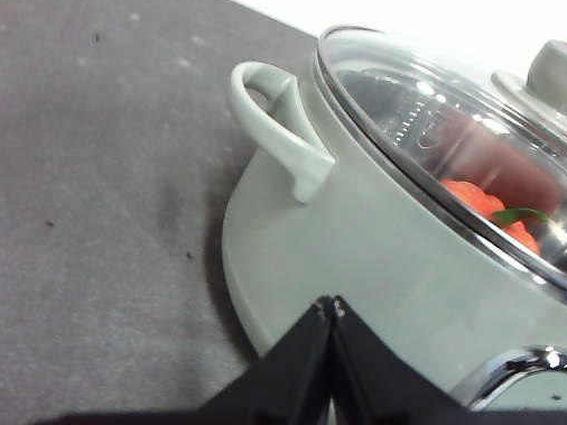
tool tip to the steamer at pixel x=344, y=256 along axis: 0.069 metres
